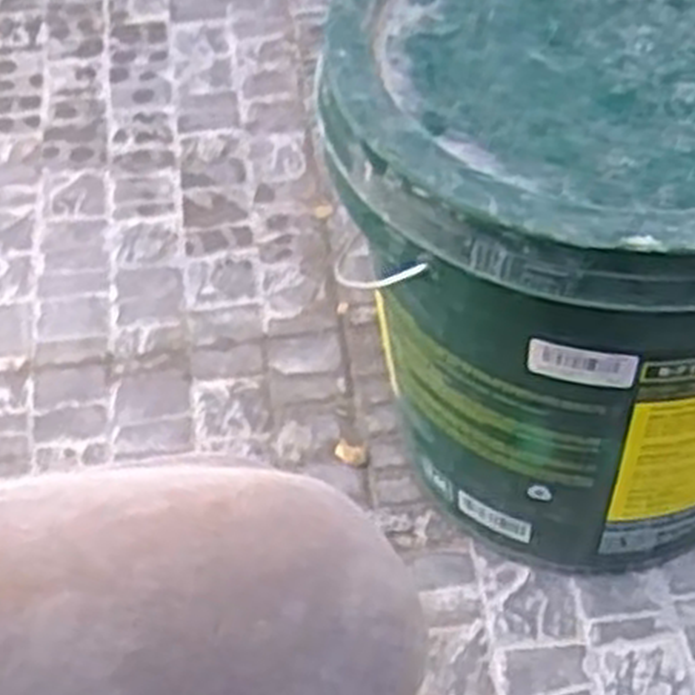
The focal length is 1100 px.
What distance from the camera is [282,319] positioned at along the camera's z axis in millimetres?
882

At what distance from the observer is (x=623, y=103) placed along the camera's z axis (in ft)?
1.704

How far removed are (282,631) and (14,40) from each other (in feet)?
3.059

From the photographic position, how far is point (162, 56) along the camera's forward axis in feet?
3.611

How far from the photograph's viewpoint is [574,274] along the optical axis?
0.454m

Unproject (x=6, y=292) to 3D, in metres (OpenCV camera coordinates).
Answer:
(-0.277, -0.042, 0.926)

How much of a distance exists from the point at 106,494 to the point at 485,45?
0.984 ft

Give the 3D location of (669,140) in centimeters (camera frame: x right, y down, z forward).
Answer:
(14.6, -9.2, 50.0)

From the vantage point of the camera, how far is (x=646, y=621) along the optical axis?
2.241 feet

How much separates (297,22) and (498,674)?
697 mm

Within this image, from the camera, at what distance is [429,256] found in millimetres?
491

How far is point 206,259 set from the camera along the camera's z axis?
0.930 meters

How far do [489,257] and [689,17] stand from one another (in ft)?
0.638

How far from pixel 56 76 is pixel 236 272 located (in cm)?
31.8

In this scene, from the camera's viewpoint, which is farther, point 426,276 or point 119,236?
point 119,236

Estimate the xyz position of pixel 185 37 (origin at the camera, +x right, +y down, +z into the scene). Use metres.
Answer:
(-0.156, -0.299, 1.125)

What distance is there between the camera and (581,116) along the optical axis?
51.3 cm

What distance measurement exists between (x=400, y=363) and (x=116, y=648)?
331 millimetres

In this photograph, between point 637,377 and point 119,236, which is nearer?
point 637,377

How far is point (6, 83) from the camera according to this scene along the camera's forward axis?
110.8 cm
